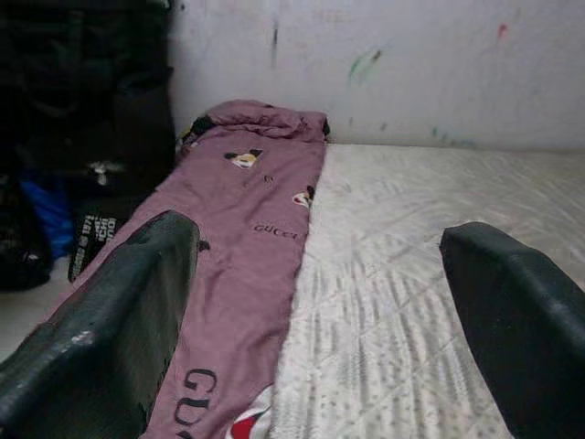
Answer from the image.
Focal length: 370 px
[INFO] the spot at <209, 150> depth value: 48.7in
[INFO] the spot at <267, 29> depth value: 49.8in
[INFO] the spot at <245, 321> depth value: 23.1in
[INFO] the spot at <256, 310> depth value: 24.0in
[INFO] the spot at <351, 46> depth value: 49.9in
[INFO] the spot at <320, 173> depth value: 45.1in
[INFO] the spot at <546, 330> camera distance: 2.5in
